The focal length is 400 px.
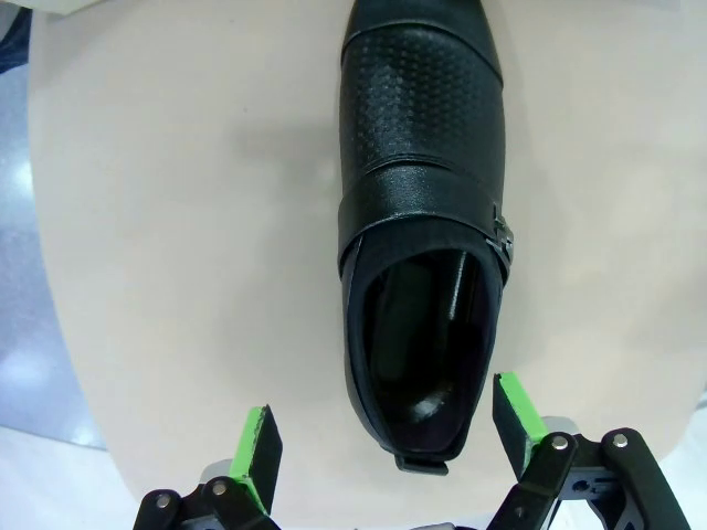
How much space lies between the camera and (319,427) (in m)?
0.286

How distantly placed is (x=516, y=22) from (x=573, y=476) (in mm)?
241

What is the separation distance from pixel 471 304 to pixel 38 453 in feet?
7.608

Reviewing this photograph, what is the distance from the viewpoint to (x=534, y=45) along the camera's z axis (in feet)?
0.673

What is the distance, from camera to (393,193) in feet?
0.481

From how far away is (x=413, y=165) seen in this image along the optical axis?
0.150 m

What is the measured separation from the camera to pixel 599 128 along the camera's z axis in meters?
0.223

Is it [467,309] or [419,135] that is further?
[467,309]

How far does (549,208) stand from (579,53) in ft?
0.355

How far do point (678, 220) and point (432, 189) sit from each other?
0.252 metres

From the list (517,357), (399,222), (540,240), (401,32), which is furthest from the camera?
(517,357)

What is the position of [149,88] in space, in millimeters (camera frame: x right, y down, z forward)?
(-125, -111, 204)

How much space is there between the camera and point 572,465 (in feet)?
0.287

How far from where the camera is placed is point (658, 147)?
22.7 centimetres

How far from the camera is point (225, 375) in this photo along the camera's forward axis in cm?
26.8

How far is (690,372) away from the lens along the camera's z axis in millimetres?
300

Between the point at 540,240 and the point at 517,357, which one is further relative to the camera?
the point at 517,357

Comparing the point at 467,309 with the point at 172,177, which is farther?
the point at 172,177

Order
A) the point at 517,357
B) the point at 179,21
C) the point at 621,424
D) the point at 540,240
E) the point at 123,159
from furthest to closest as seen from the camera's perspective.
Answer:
1. the point at 621,424
2. the point at 517,357
3. the point at 540,240
4. the point at 123,159
5. the point at 179,21

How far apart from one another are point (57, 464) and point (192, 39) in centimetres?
221.4

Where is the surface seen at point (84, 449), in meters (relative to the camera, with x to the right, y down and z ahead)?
(-1.259, 0.824, 1.431)

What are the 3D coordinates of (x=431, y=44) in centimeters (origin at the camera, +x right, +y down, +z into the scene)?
(3.5, -10.7, 16.5)
